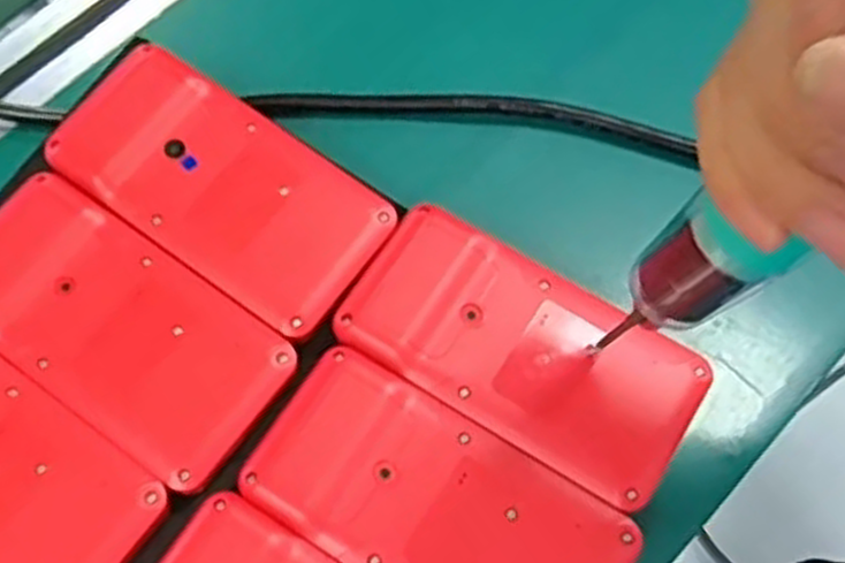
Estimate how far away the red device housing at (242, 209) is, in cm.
32.6
